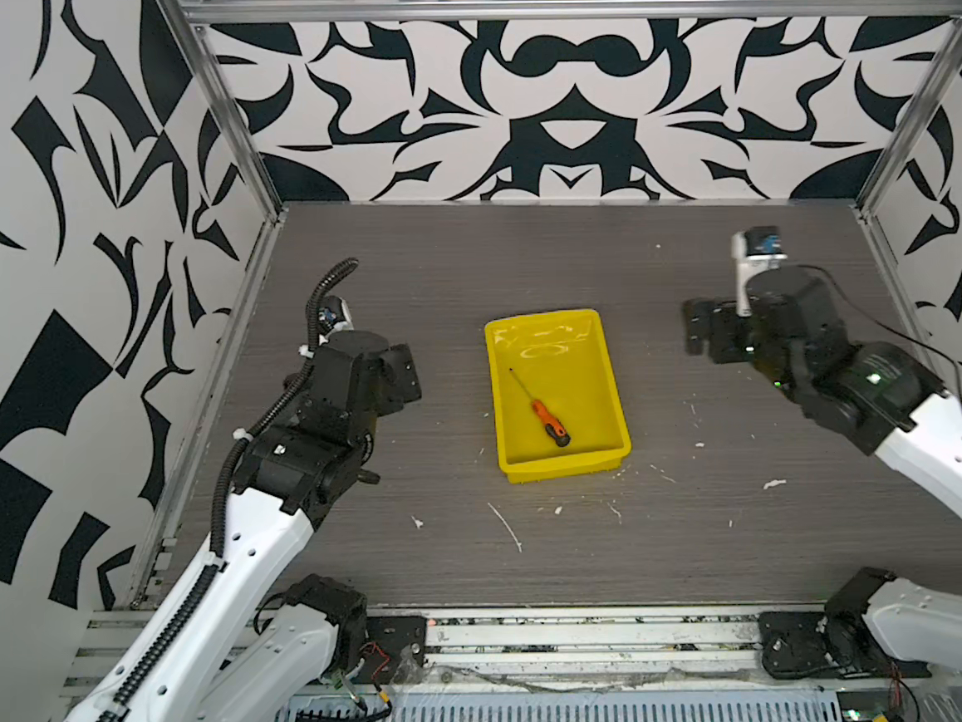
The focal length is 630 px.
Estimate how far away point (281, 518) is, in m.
0.492
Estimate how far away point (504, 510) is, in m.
0.865
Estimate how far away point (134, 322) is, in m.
0.877
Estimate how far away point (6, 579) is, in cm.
65.9
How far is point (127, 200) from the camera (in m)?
0.864
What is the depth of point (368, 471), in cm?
63.9
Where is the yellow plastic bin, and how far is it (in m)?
(560, 410), 0.946 m
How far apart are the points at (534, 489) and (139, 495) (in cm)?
55.1
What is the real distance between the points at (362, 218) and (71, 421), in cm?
62.4
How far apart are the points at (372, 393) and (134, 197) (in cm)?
54.5
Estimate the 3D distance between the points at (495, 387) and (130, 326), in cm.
51.1
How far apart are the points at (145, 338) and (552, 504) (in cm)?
62.6
